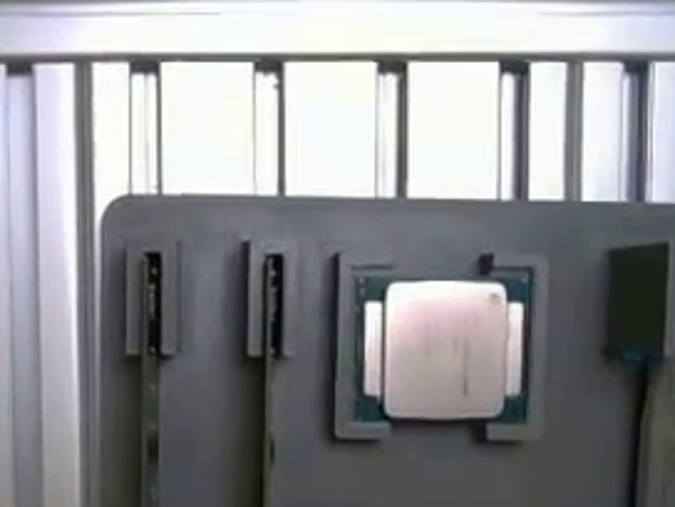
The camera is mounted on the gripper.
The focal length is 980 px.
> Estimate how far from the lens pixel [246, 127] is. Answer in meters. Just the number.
0.321
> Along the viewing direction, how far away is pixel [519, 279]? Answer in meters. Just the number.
0.316
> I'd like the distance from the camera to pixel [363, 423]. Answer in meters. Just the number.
0.303
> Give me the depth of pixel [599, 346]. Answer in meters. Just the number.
0.329
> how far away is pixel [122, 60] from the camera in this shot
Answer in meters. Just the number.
0.317
